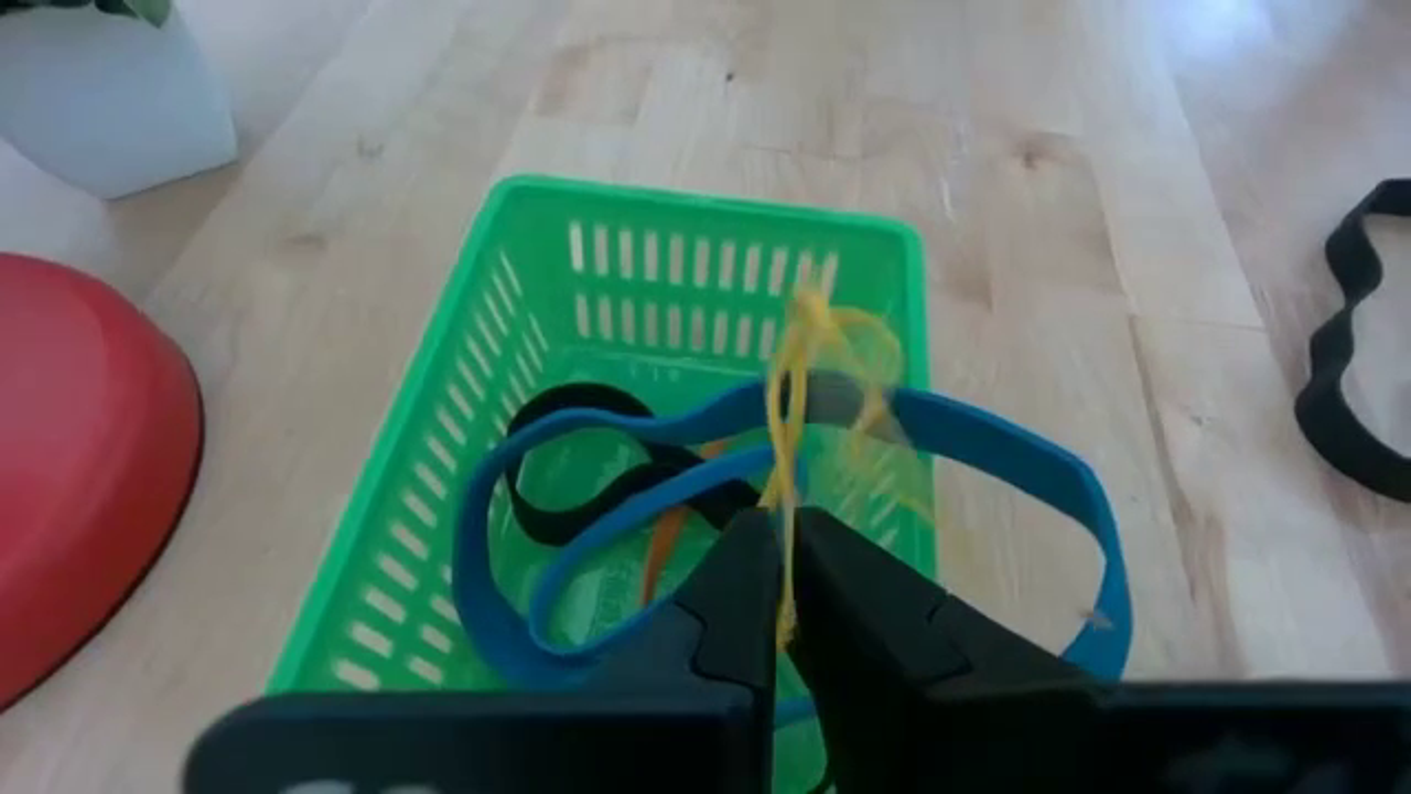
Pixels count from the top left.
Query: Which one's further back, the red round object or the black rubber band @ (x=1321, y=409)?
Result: The black rubber band.
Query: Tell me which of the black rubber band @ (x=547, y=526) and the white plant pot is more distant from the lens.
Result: The white plant pot.
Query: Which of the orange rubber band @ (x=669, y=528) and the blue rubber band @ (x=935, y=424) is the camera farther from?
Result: The orange rubber band.
